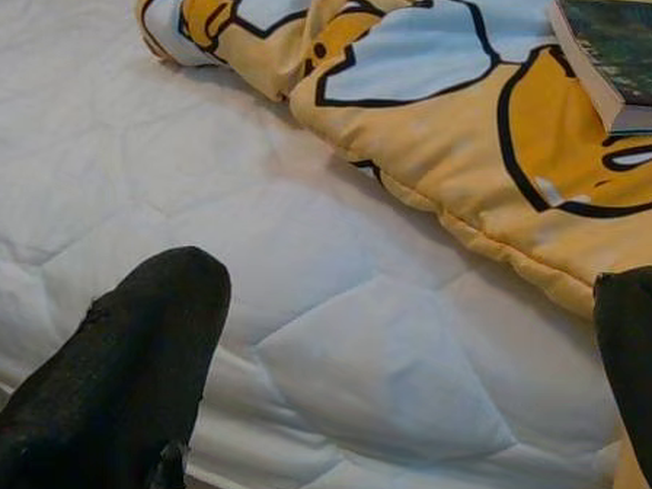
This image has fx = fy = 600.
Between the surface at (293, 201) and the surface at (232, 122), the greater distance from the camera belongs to the surface at (232, 122).
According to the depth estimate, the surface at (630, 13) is 35.3 centimeters from the camera.
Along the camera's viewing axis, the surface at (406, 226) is 33.4 centimeters out.
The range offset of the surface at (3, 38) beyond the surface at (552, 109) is 38.9 centimeters.
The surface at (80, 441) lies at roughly 6.1 centimeters from the camera.
